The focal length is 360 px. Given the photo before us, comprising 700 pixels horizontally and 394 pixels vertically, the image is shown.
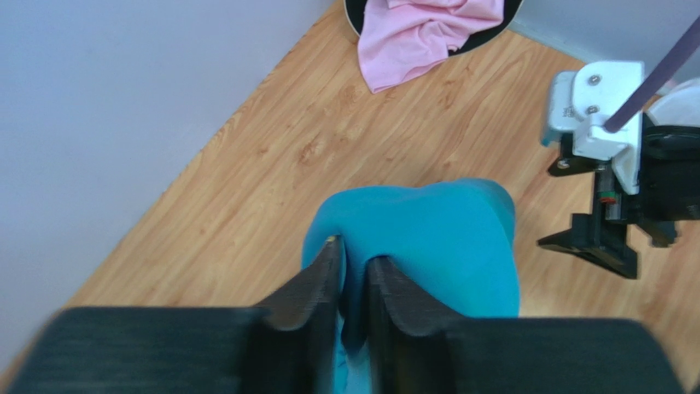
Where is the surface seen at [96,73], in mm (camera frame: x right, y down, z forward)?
(-274, -135, 372)

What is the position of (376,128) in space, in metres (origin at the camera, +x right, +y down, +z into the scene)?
(0.033, -0.110, 0.543)

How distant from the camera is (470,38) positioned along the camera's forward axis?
56.9 cm

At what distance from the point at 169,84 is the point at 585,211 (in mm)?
569

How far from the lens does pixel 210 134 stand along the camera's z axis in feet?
1.85

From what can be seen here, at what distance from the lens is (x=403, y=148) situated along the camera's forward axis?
1.730 feet

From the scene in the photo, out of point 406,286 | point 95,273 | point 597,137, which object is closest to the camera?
point 406,286

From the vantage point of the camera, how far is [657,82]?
0.18m

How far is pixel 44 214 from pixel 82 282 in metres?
0.14

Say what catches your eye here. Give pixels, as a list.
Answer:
- teal cloth (443, 246)

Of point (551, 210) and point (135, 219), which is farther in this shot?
point (135, 219)

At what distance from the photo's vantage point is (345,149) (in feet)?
1.76

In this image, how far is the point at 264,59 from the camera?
0.57 m

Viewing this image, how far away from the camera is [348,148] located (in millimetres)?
538

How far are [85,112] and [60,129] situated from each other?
0.096 feet

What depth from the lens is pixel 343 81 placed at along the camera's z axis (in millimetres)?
578

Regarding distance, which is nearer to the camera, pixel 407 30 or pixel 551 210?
pixel 551 210

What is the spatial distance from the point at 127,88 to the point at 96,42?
0.06 meters
